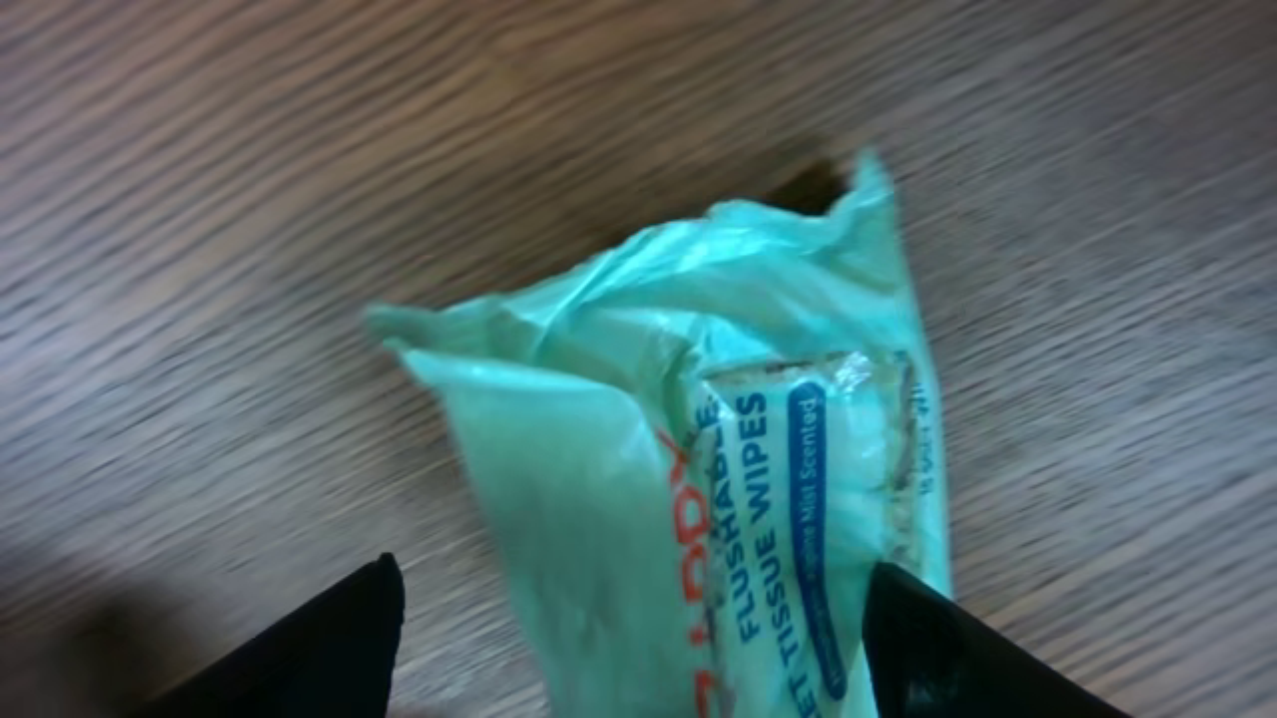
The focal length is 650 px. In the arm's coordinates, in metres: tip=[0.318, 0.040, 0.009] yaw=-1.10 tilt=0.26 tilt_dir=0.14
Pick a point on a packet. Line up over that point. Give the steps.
Packet: at (689, 391)
Going straight down, the gripper lands at: (630, 592)
Error right in the image ≈ 0.009 m
Error up in the image ≈ 0.029 m
Image right, in the arm's axes = (cos(yaw), sin(yaw)) = (cos(-1.10), sin(-1.10)) = (0.454, -0.891)
Image up, in the arm's axes = (-sin(yaw), cos(yaw)) = (0.891, 0.454)
Move = error right × image right + error up × image up = 0.009 × (0.454, -0.891) + 0.029 × (0.891, 0.454) = (0.030, 0.005) m
New position = tip + move = (0.318, 0.040) + (0.030, 0.005) = (0.348, 0.045) m
Length of the move = √(0.030² + 0.005²) = 0.030 m
Lined up already (within 0.02 m)? 0.030 ≥ 0.02, so no
